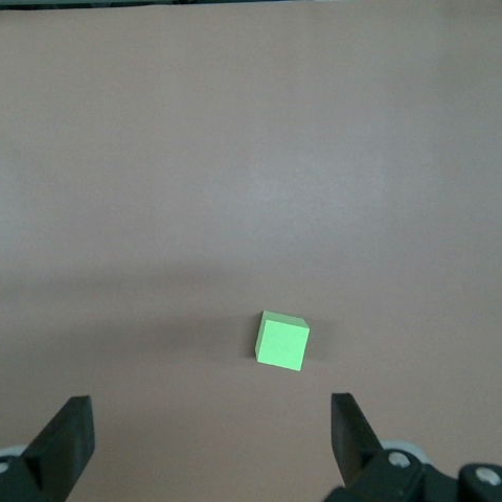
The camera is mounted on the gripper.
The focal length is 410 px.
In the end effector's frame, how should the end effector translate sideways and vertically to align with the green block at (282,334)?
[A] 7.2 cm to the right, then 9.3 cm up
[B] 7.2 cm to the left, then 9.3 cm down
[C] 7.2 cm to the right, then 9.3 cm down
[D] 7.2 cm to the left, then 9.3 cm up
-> C
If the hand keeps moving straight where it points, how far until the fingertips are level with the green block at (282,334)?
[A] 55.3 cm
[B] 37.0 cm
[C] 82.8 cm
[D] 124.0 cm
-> B
